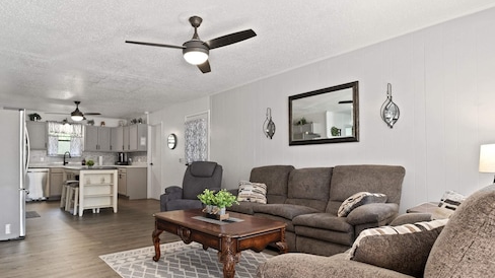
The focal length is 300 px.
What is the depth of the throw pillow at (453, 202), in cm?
178.8
